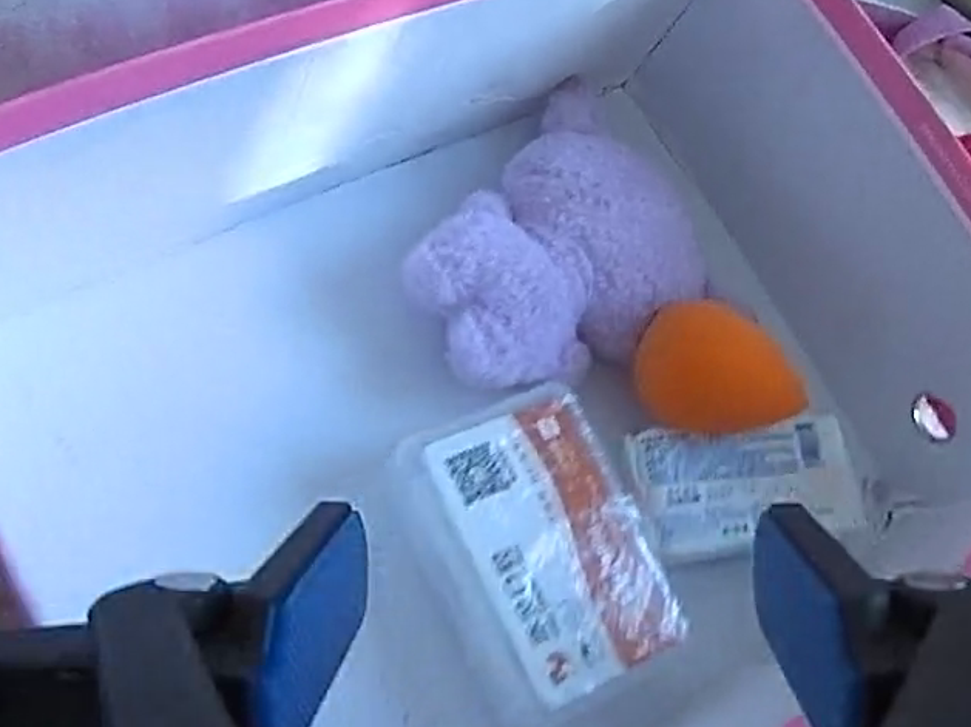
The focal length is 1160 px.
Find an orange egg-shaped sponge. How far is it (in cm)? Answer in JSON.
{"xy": [717, 368], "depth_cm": 34.7}
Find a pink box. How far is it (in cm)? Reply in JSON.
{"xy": [309, 23], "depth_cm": 27.0}
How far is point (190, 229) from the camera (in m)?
0.329
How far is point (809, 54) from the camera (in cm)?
36.6
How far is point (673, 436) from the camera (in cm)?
35.0
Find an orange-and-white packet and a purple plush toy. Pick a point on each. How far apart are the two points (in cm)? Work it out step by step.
Orange-and-white packet: pixel (556, 559), depth ≈ 30.6 cm
Purple plush toy: pixel (556, 263), depth ≈ 34.7 cm
Offset across the image ≈ 8.0 cm
Depth offset = 34.7 − 30.6 = 4.1 cm
Straight-line distance = √(offset across the image² + depth offset²) = √(8.0² + 4.1²) = 9.0 cm
